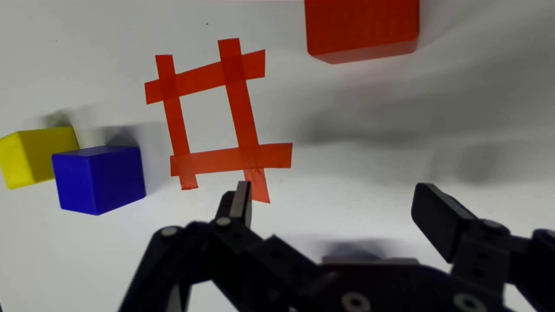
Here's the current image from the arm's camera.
### When you look at this photo, can you tell me which of the two, the spot at (214, 67) or the spot at (331, 98), is positioned farther away from the camera that took it?
the spot at (214, 67)

### From where this photo was taken, how far away is the spot at (373, 37)?
approximately 131 millimeters

### How distant is the spot at (140, 34) from the spot at (373, 37)?
approximately 204 millimeters

### which is deeper the spot at (140, 34) or the spot at (232, 43)
the spot at (140, 34)

